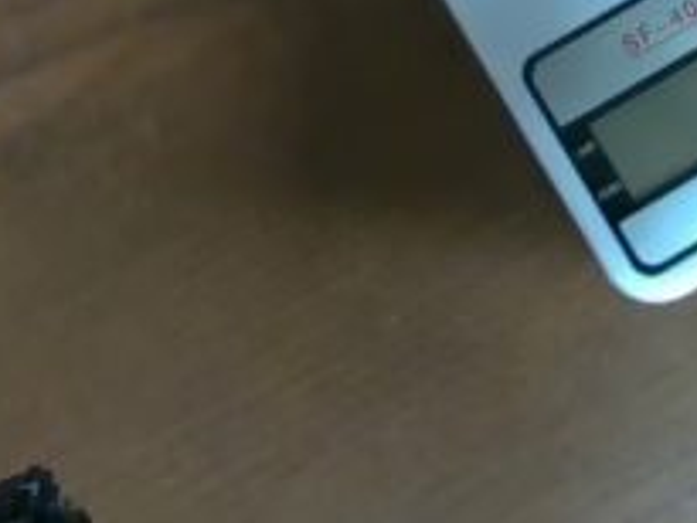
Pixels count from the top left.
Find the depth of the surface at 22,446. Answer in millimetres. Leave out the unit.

287

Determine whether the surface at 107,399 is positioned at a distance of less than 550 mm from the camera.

yes

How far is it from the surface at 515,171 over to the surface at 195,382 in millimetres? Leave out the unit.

89

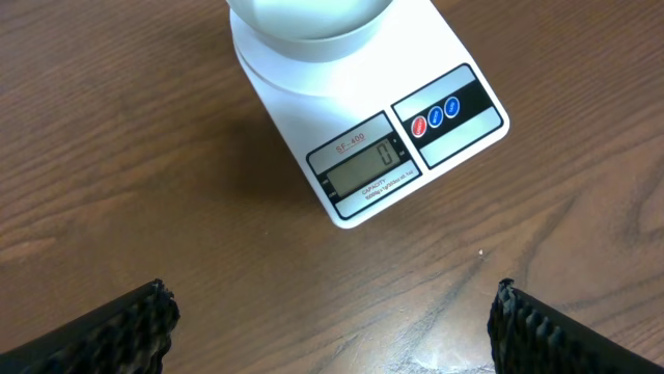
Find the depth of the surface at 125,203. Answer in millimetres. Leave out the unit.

267

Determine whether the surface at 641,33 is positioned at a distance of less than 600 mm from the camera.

yes

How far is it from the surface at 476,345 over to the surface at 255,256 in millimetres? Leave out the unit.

172

